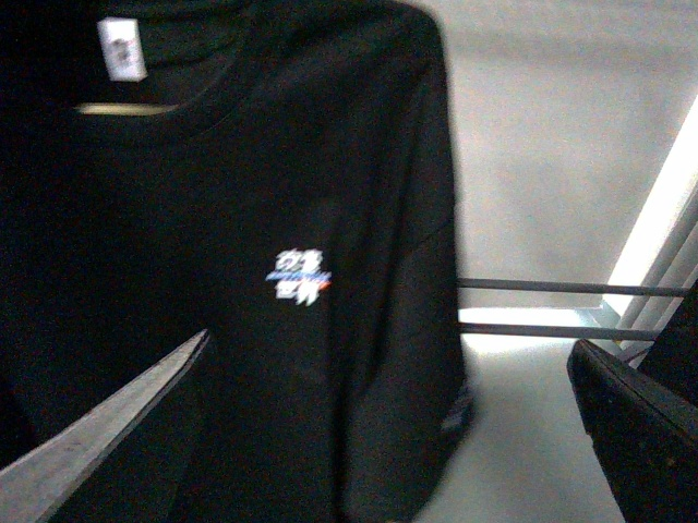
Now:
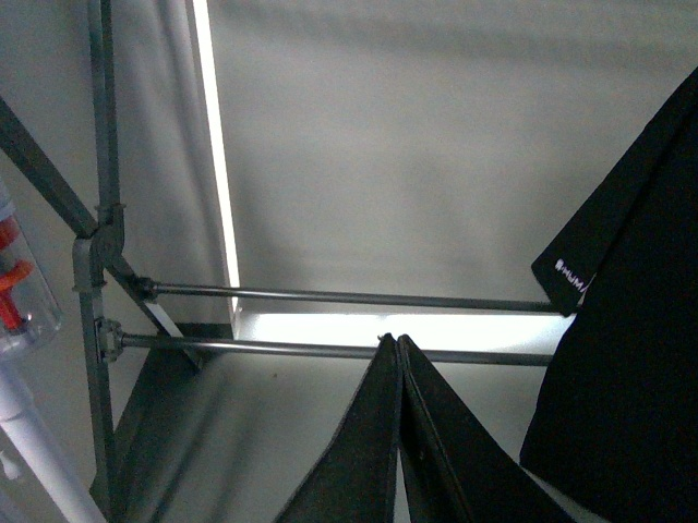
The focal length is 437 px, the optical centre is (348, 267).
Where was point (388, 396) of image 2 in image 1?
on the gripper
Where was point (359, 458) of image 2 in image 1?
on the gripper
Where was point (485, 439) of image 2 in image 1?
on the gripper
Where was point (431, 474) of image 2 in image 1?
on the gripper
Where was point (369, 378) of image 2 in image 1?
on the gripper
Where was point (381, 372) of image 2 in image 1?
on the gripper
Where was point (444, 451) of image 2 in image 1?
on the gripper
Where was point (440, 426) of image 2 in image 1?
on the gripper
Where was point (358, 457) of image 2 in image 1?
on the gripper
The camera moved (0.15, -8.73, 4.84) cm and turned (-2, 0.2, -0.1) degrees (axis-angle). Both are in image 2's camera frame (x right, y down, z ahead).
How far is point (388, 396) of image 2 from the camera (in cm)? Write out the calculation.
Match in image 1: it moves with the camera, so can't triangulate
Depth by eye ≈ 7.7 cm
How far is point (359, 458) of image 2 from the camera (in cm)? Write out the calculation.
Match in image 1: it moves with the camera, so can't triangulate
Depth by eye ≈ 6.4 cm
